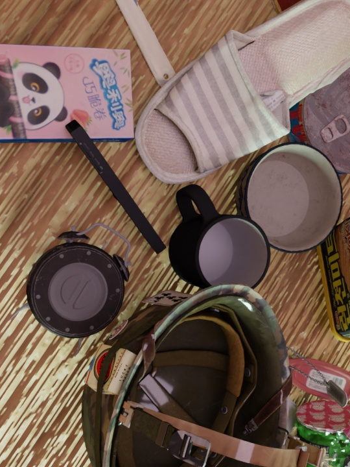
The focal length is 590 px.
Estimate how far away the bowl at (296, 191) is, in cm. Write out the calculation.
Endpoints: (289, 142), (289, 252)
Real size ≈ 11.9 cm
Apparent size = 252 - 142 = 110 px
Distance = focal length · real size / apparent size = 590 · 11.9 / 110 = 63.8 cm
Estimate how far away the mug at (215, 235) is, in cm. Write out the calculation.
Endpoints: (199, 186), (199, 287)
Real size ≈ 10.3 cm
Apparent size = 287 - 186 = 101 px
Distance = focal length · real size / apparent size = 590 · 10.3 / 101 = 60.2 cm
